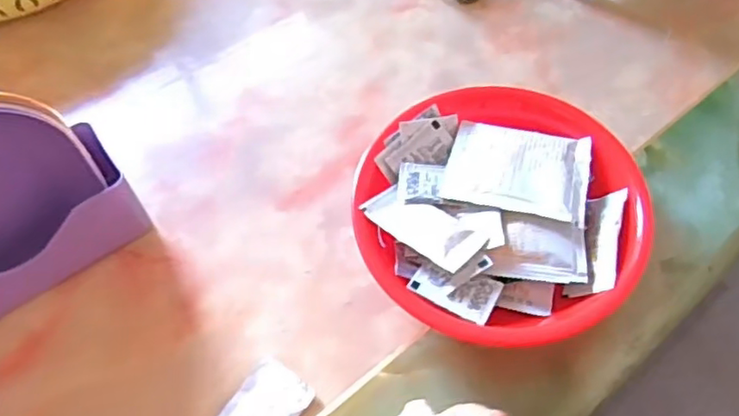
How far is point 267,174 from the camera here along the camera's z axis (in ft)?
1.570

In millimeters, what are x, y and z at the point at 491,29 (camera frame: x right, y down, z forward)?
(111, -161, 544)

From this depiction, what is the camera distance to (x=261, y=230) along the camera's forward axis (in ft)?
1.491

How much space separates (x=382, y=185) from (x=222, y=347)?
0.141m

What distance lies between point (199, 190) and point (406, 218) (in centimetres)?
16.1

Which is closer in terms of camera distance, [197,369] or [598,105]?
[197,369]

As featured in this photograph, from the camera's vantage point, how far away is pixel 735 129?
46.2 centimetres

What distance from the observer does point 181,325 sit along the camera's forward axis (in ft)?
1.383

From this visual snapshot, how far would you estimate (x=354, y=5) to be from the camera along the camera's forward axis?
22.43 inches

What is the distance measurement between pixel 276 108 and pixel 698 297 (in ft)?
1.122

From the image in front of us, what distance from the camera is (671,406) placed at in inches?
32.51

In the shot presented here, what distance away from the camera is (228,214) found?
0.463 meters

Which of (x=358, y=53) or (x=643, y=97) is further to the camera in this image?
(x=358, y=53)

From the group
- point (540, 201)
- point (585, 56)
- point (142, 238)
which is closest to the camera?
point (540, 201)

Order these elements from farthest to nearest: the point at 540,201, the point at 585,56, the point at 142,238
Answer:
1. the point at 585,56
2. the point at 142,238
3. the point at 540,201

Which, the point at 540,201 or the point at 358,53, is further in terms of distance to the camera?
the point at 358,53

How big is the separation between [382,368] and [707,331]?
2.400 feet

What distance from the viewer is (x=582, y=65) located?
1.684 ft

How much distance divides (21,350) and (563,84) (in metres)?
0.426

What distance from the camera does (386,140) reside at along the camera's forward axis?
0.440m

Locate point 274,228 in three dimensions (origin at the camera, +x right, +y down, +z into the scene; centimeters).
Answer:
(-6.4, 1.3, 45.5)

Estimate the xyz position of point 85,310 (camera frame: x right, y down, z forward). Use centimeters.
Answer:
(-17.9, 6.3, 43.7)

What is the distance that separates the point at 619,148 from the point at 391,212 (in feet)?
0.546
